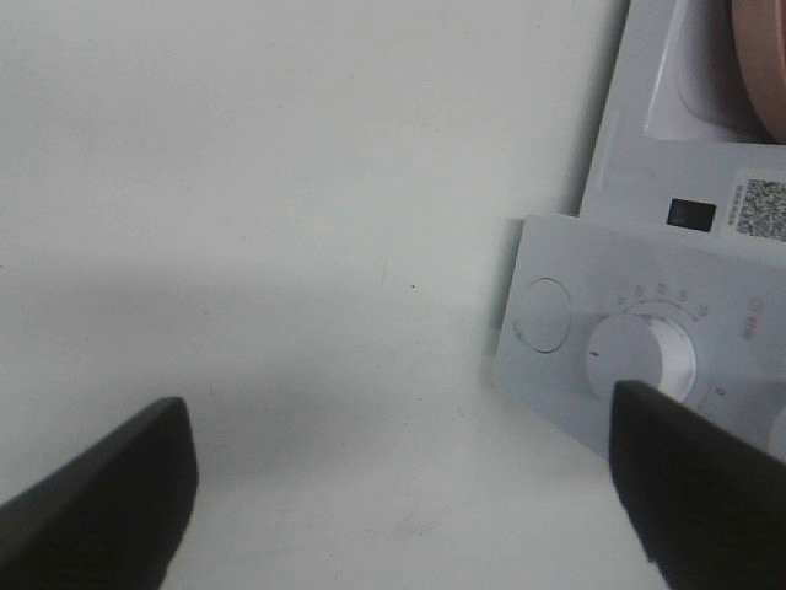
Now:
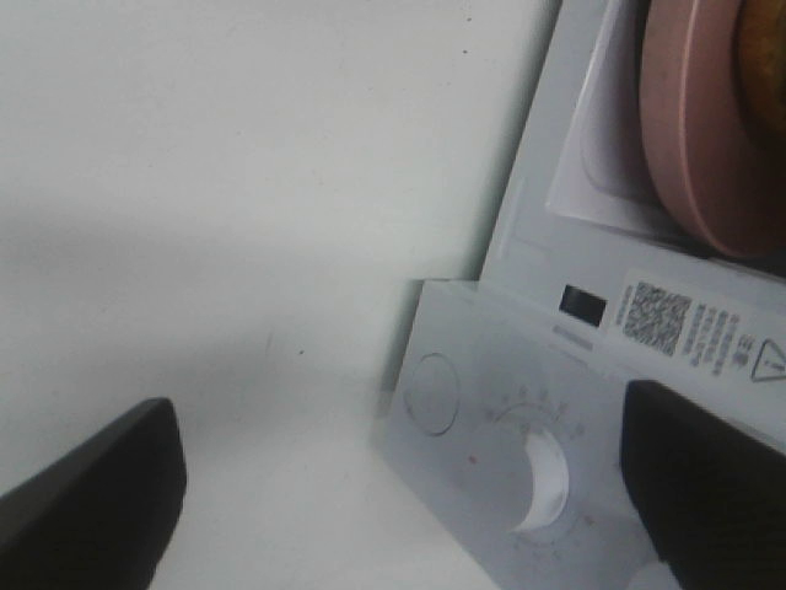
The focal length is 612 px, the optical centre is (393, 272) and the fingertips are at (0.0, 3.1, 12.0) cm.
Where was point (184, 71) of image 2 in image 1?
out of view
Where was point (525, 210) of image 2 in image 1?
[621, 139]
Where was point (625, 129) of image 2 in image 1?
[716, 53]
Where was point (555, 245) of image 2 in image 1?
[657, 165]
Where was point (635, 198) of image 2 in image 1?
[730, 125]
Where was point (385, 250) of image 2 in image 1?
[485, 188]
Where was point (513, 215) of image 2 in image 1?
[610, 148]
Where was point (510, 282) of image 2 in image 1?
[612, 209]
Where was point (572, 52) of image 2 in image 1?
out of view
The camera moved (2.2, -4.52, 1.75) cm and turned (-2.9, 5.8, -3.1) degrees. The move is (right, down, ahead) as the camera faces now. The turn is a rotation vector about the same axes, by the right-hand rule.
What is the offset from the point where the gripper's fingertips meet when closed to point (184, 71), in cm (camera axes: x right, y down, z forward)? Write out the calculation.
Match in image 1: out of view, so can't triangulate
Depth by eye ~ 21.9 cm
Right of the camera = (x - centre x) * depth / focal length = (184 - 393) * 21.9 / 612 = -7.5 cm
Down from the camera = (y - centre y) * depth / focal length = (71 - 272) * 21.9 / 612 = -7.2 cm
Offset = (right, down, depth) - fingertips = (-7.5, -7.2, 21.9) - (0.0, 3.1, 12.0) = (-7.5, -10.3, 9.9) cm
Would closing now pinch that exact spot? no
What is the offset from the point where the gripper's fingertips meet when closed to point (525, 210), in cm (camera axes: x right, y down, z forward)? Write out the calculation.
Match in image 1: (621, 139)
Lens distortion: small
Corrected for the turn = (621, 139) rotated by (2.9, -5.8, 3.1) degrees = (562, 122)
Disparity in y = 122 - 210 = -88 px
Pixels from centre = 122 - 272 = -150 px
Depth = (focal length * move down - pixels from centre * move ahead) / disparity = (612 * (-4.52) - (-150) * 1.75) / (-88) = (-2766.24 - (-262.5)) / (-88) = -2503.74 / (-88) = 28.5 cm
Right of the camera = (x - centre x) * depth / focal length = (525 - 393) * 28.5 / 612 = 6.1 cm
Down from the camera = (y - centre y) * depth / focal length = (210 - 272) * 28.5 / 612 = -2.9 cm
Offset = (right, down, depth) - fingertips = (6.1, -2.9, 28.5) - (0.0, 3.1, 12.0) = (6.1, -6.0, 16.5) cm
Would closing now pinch that exact spot? no
